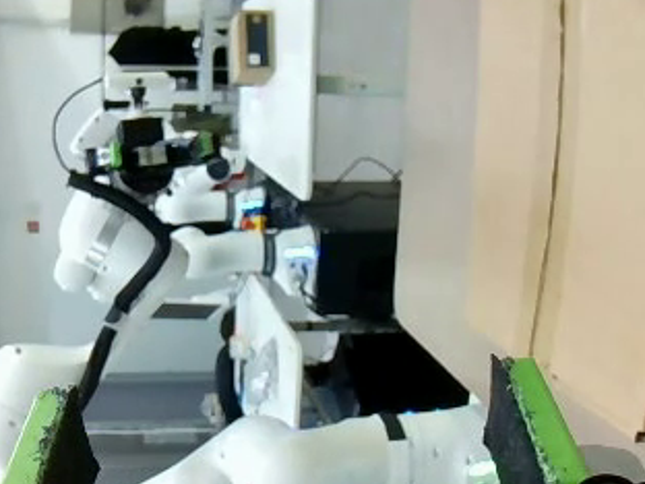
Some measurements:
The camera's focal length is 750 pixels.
Operator: Which one is closer to the lens, the point at (608, 323) or the point at (273, 290), in this image?
Robot: Pretty sure it's the point at (608, 323).
Operator: farther from camera: the point at (263, 34) or the point at (476, 443)?
Robot: The point at (263, 34) is the farther one.
Operator: depth check: the point at (559, 214) vs the point at (292, 296), which is farther
Robot: The farther one is the point at (292, 296).
Operator: Find the distance between the point at (569, 245) and the camera.
Robot: 47.0 cm.
Operator: What's the as-the-crow-flies distance from the point at (292, 296) to the point at (263, 34)?
Robot: That's roughly 81.9 cm.
